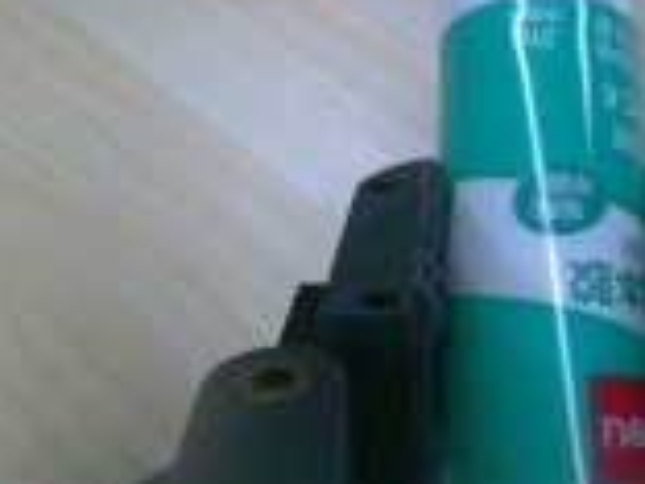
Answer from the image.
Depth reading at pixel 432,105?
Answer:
0.143 meters
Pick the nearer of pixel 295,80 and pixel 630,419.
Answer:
pixel 630,419
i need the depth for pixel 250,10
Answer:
0.161 meters
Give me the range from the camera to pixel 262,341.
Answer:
0.134 meters
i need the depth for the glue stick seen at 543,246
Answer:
0.085 meters
